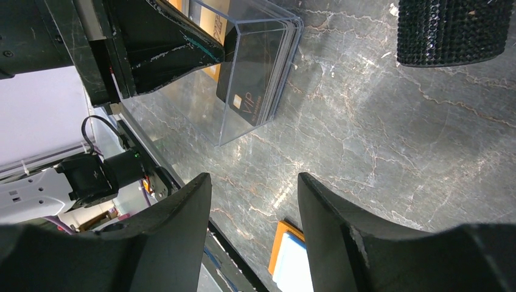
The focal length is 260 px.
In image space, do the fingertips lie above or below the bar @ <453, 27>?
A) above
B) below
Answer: B
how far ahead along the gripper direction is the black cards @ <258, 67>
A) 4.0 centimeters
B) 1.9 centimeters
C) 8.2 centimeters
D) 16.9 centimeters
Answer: C
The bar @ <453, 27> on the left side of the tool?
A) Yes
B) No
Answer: B
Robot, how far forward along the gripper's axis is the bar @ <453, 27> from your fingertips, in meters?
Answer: 0.017 meters
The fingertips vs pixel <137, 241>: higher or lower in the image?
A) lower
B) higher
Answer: B
